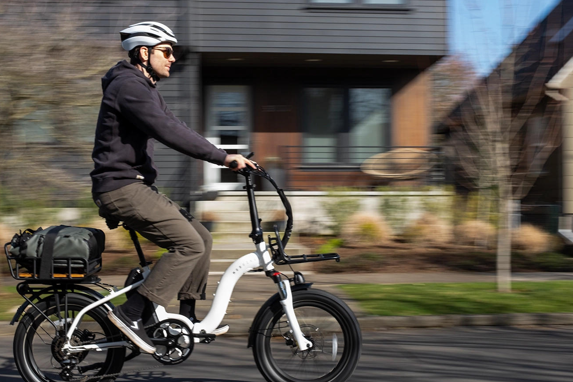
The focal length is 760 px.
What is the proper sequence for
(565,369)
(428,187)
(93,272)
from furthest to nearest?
(428,187), (565,369), (93,272)

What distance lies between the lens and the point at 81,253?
4619mm

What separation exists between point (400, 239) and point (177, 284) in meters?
11.1

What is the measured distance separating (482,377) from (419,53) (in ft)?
42.4

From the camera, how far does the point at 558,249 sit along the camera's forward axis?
1635 centimetres

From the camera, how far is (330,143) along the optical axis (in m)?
18.6

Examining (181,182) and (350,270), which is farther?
(181,182)

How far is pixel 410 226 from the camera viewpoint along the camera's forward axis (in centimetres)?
1530

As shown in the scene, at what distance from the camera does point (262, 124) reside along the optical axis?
18.4 m

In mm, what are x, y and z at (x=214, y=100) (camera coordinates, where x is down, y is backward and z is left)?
(-2220, -18623, 1757)

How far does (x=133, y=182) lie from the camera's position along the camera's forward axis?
15.2ft

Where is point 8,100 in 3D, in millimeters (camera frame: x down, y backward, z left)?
(-1049, -8836, 3229)

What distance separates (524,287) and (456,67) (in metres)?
30.0

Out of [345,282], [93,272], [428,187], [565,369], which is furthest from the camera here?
[428,187]

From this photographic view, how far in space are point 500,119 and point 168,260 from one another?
6.28 metres

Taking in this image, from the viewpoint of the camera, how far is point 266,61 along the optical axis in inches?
703

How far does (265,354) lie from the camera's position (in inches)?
187

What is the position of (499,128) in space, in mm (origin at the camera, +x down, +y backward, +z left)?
(-791, -9639, -2698)

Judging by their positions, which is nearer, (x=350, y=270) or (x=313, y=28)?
(x=350, y=270)

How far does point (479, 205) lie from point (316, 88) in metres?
5.22

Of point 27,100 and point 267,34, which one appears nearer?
point 27,100

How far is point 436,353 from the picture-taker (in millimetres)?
6290

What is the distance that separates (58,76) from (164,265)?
199 inches
